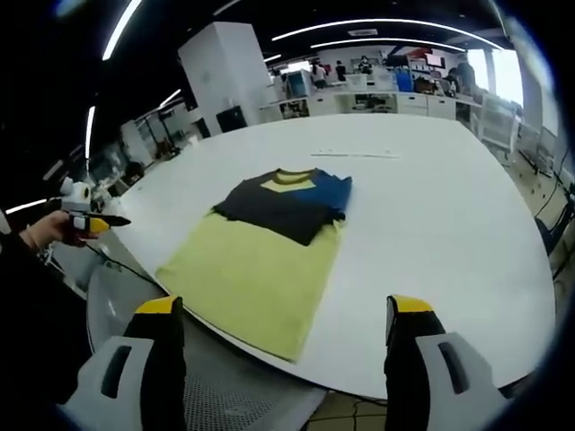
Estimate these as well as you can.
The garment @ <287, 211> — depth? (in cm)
approximately 40.8 centimeters
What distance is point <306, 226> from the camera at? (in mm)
approximately 354 millimeters
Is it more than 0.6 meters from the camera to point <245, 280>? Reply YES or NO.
NO
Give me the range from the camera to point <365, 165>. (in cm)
approximately 48.4 centimeters
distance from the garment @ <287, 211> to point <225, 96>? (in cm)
approximately 305.1 centimeters
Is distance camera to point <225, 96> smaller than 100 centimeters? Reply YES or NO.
NO
